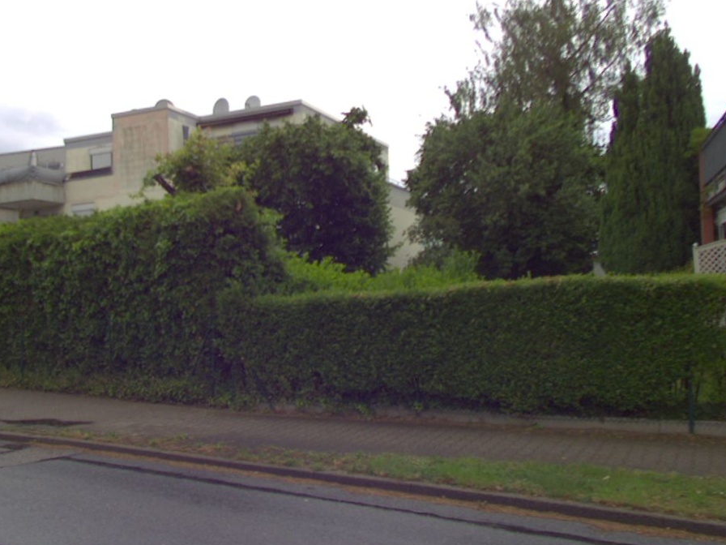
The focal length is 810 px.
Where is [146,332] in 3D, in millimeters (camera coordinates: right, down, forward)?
(-3593, 974, 13033)

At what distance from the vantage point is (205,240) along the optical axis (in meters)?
11.8

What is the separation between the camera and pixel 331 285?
493 inches

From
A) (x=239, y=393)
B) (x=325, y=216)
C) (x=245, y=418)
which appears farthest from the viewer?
(x=325, y=216)

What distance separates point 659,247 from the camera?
18.3 metres

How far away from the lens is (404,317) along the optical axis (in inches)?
415

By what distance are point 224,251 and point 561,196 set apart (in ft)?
51.8

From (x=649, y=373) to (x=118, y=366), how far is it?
842 centimetres

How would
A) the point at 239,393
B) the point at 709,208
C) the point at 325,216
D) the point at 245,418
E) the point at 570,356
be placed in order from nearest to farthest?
1. the point at 570,356
2. the point at 245,418
3. the point at 239,393
4. the point at 709,208
5. the point at 325,216

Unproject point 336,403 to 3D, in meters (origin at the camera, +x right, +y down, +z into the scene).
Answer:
(-0.38, 1.72, 10.94)

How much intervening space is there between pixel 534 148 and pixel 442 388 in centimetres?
1671

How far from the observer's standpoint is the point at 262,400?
37.3 feet

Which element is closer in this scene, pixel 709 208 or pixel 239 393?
pixel 239 393

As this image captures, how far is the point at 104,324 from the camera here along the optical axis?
13646 mm

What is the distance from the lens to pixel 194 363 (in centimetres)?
1198

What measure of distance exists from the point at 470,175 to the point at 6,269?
15726 millimetres

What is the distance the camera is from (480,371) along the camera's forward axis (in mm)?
10226

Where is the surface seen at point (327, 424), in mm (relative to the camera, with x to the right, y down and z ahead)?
(-457, 1858, 10156)

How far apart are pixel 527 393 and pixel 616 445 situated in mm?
1409

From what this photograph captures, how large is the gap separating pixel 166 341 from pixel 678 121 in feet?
39.4

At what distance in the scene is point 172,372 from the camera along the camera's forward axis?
12.7 m

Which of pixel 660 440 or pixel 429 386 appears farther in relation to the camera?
pixel 429 386
